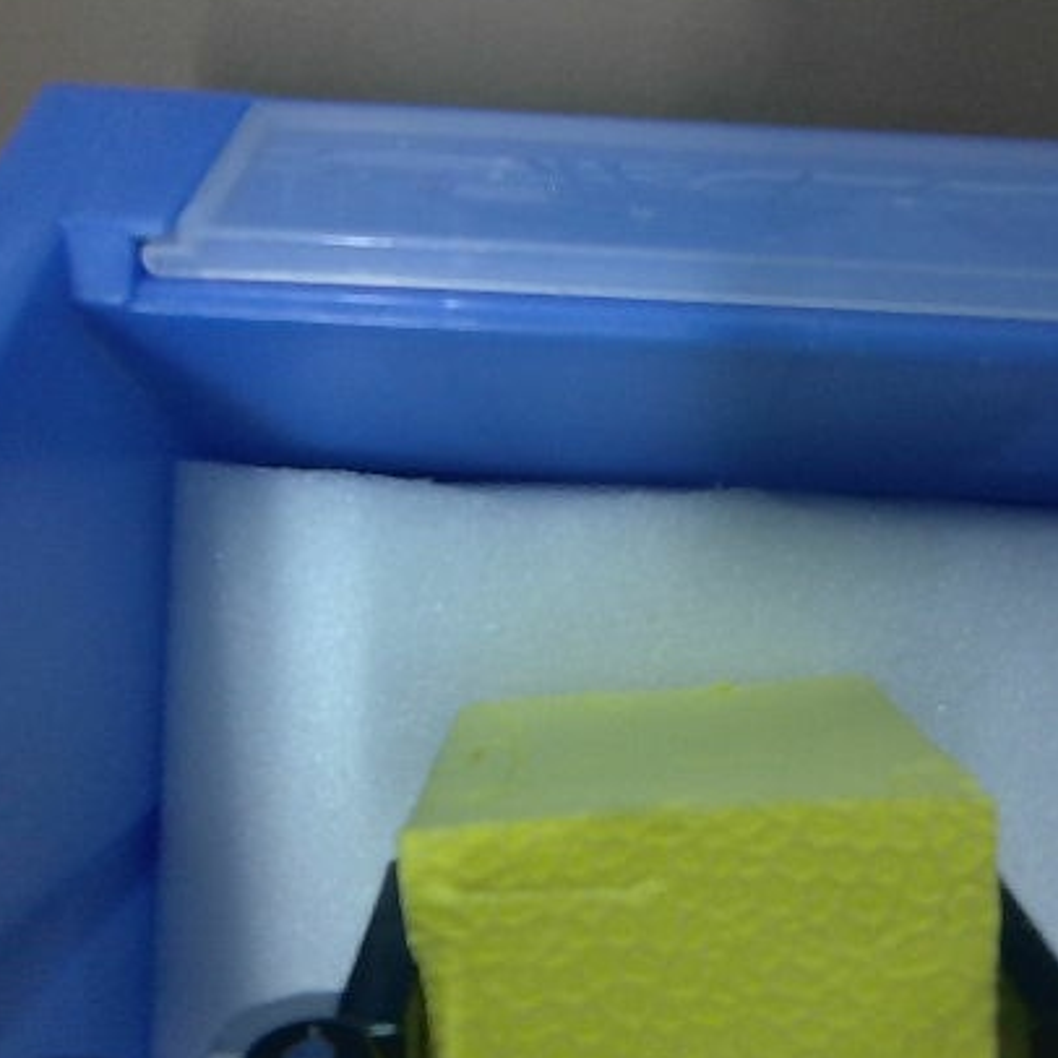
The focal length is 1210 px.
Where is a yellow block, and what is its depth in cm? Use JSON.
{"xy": [707, 897], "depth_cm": 11.8}
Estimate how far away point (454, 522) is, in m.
0.180
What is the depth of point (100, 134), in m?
0.154
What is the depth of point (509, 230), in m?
0.150
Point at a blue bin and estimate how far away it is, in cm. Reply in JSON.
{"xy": [389, 293], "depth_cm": 14.3}
